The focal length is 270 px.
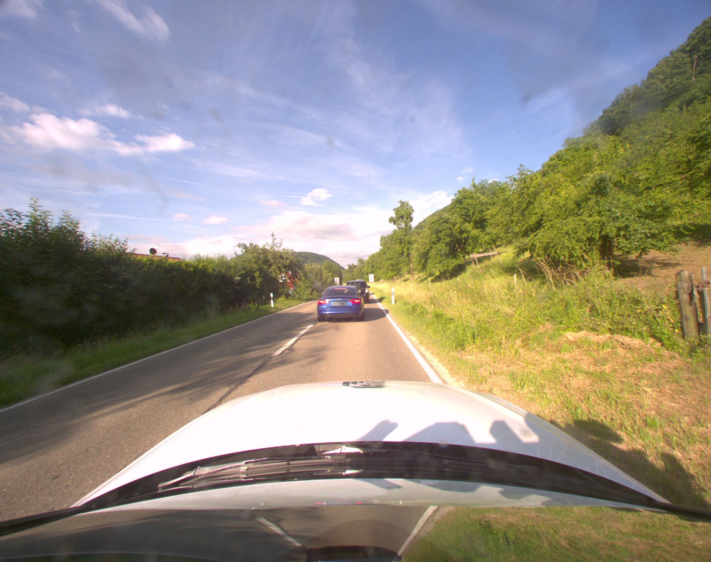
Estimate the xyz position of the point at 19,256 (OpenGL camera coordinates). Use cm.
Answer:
(-934, 61, -730)

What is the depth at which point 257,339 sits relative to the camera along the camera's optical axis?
7299 millimetres

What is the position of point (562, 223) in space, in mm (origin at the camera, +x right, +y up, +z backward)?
(7207, 1978, -9506)

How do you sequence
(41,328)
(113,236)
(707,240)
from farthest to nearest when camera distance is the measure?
1. (707,240)
2. (113,236)
3. (41,328)

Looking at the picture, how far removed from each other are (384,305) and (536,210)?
365 inches

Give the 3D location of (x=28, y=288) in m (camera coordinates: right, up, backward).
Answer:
(-9.13, -0.24, -7.32)

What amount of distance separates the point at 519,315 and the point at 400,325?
359 cm

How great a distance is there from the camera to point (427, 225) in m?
24.6

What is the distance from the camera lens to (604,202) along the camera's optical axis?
906 cm

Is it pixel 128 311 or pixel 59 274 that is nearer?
pixel 59 274

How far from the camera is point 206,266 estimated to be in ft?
54.3

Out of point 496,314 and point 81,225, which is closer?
point 496,314

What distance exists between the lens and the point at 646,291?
5150mm

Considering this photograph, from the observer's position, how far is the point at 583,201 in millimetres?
10014

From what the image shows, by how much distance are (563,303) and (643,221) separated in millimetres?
6783

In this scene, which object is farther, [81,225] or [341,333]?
[81,225]

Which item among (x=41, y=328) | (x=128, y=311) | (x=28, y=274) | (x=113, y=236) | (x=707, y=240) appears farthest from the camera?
(x=707, y=240)

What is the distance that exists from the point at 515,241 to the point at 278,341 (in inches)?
437

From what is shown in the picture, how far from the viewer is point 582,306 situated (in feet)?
19.2

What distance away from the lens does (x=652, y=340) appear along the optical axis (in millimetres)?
4367

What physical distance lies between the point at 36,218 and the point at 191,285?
722cm

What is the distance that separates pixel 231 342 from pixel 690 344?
9.03 metres

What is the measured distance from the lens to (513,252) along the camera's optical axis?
13456 mm
